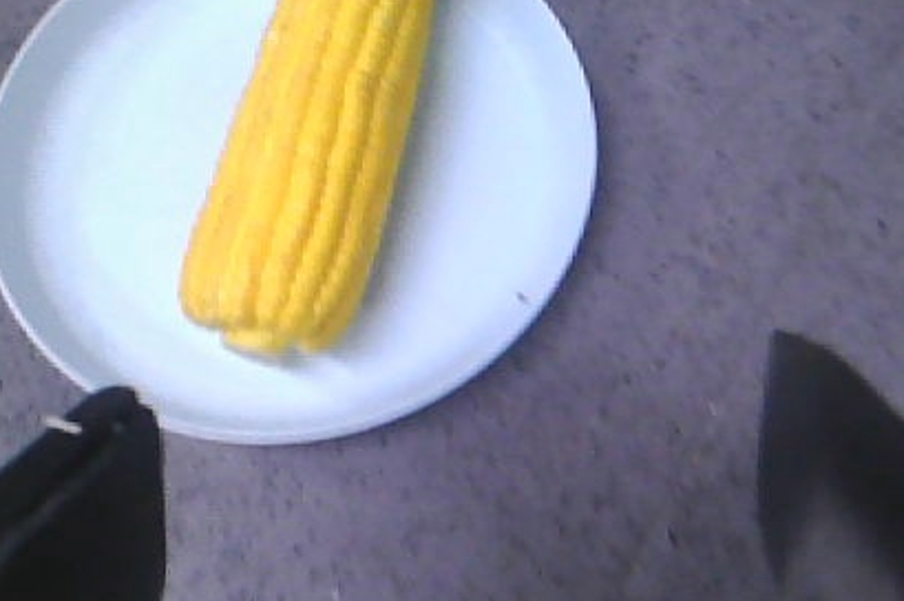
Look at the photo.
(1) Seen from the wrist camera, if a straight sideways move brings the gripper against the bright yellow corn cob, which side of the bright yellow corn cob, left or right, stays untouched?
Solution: Left
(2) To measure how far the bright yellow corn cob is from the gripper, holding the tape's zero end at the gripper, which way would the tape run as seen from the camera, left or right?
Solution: Left
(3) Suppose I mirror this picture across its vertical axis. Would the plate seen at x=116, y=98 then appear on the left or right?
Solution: Right
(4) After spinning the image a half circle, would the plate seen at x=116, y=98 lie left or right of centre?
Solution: Right
